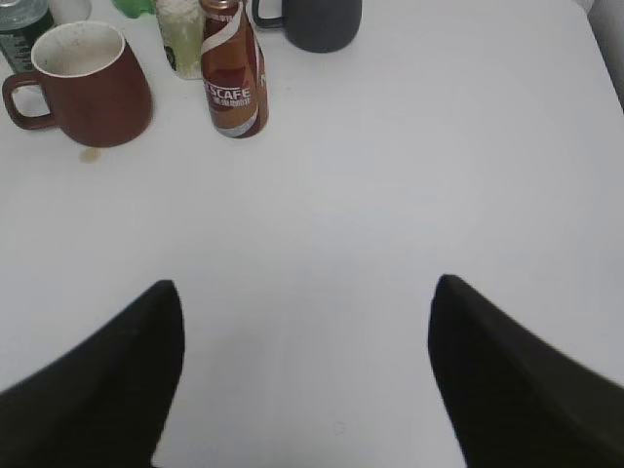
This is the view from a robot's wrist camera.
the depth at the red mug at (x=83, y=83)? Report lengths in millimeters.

About 392 millimeters

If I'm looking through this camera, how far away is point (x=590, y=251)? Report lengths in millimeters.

About 398 millimeters

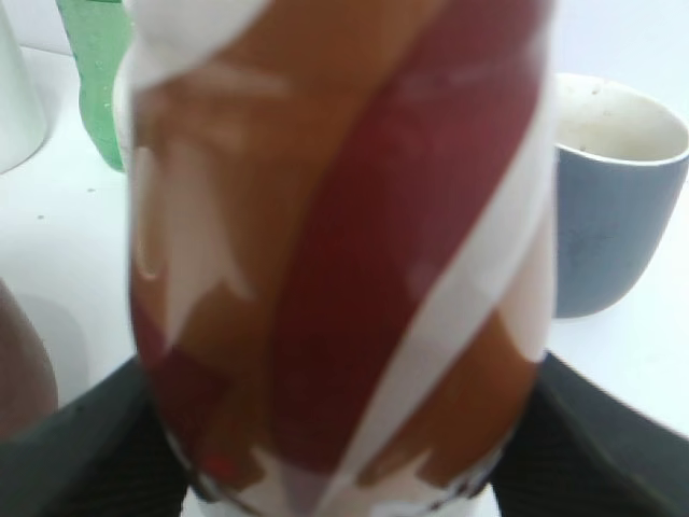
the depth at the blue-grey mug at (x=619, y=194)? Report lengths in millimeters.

About 191 millimeters

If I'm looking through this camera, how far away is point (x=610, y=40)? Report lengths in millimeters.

About 302 millimeters

